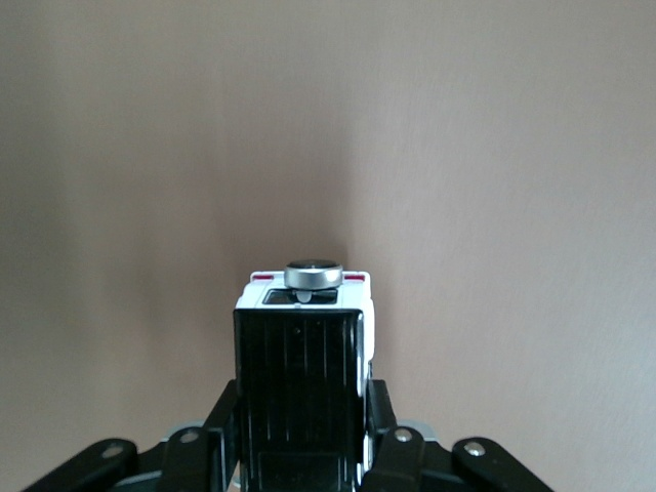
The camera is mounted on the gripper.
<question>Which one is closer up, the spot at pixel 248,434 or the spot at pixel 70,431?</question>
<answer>spot at pixel 248,434</answer>
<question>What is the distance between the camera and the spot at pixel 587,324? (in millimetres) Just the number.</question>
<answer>190</answer>
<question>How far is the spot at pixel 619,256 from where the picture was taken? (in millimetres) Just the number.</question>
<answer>183</answer>
